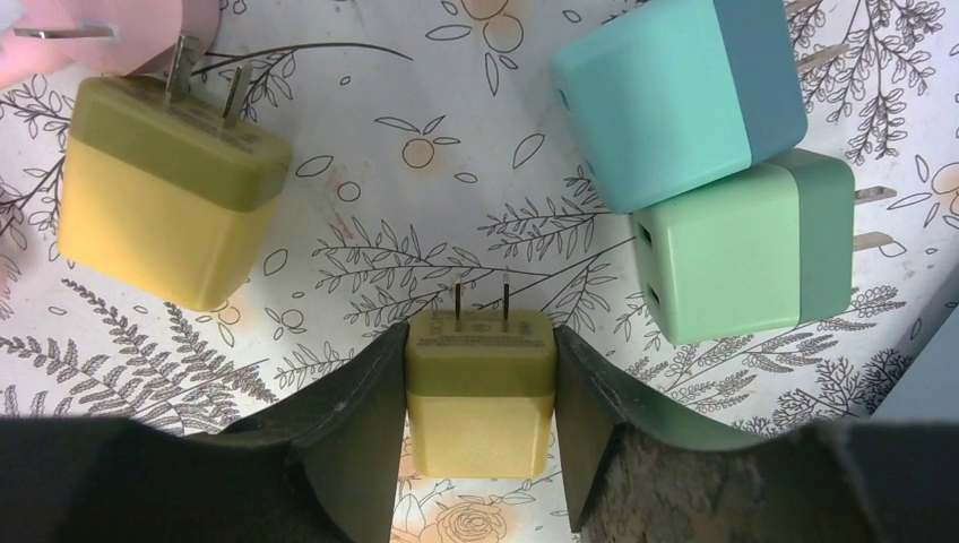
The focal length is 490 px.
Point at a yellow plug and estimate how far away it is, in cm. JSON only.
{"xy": [481, 353], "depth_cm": 12.6}
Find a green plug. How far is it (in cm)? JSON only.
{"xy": [748, 243], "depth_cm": 11.3}
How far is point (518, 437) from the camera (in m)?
0.136
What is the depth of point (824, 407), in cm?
16.5
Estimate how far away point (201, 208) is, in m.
0.110
